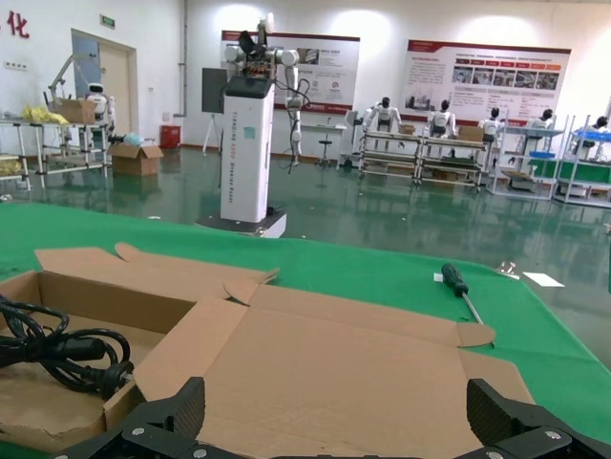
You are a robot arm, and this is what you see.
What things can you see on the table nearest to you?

An open cardboard box, a black cable, a screwdriver

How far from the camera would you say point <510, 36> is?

around 5.67m

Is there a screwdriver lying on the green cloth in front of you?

Yes, there is

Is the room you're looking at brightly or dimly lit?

Brightly lit

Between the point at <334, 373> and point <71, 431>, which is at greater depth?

the point at <334, 373>

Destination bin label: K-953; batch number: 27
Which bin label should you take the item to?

The item should go to the bin labelled K-953.

